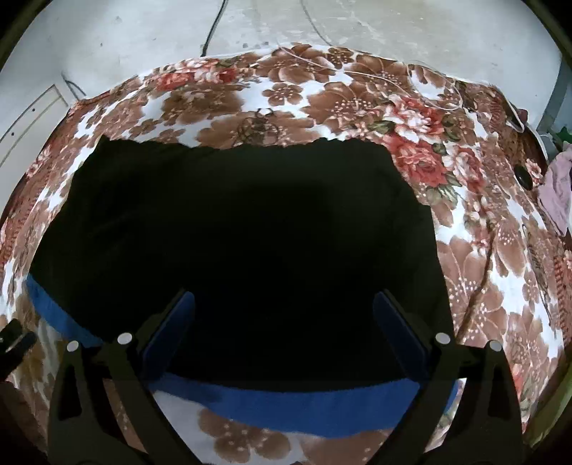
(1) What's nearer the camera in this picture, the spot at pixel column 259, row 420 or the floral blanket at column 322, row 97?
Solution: spot at pixel column 259, row 420
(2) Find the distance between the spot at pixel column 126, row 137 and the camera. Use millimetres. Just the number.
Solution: 363
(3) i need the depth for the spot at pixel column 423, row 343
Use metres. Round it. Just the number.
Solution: 0.06
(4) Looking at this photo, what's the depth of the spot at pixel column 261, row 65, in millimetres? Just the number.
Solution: 449
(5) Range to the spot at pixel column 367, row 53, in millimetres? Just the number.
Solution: 413
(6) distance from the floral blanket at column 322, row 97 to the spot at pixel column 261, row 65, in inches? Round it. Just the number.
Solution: 8
